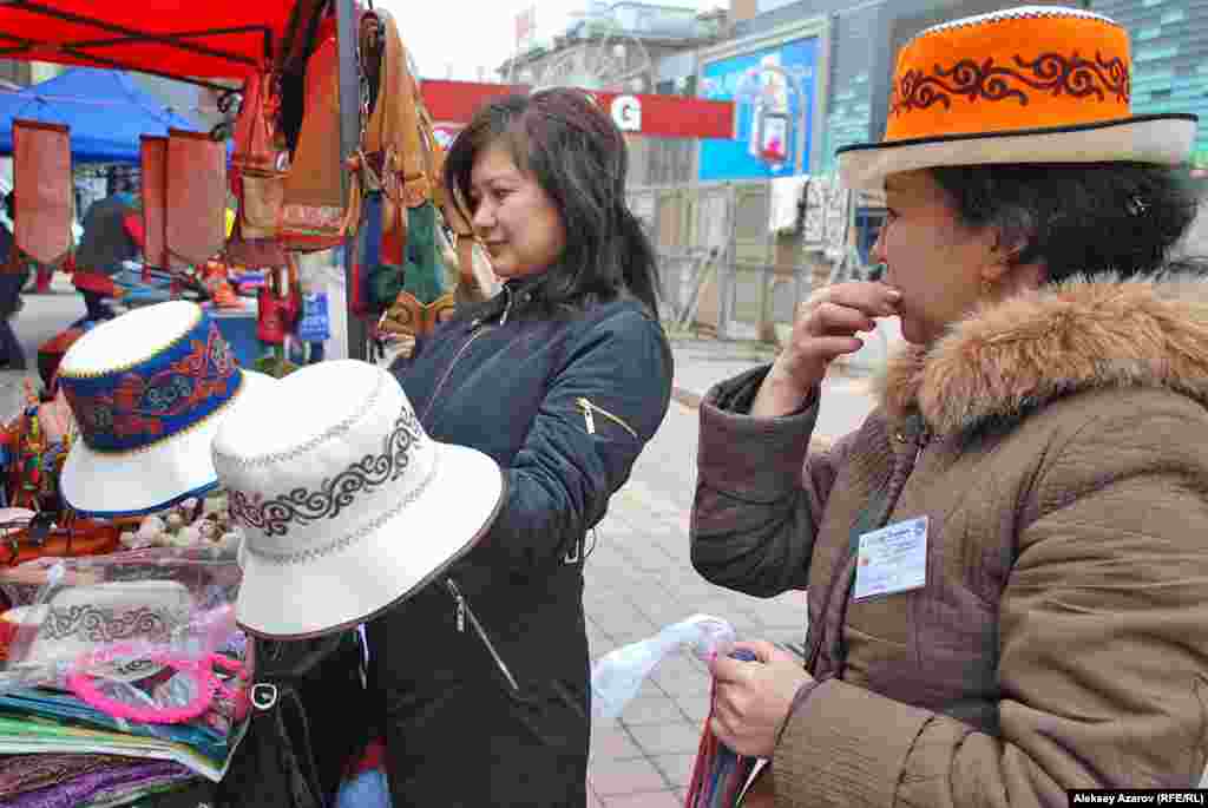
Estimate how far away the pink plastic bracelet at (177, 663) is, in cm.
138.4
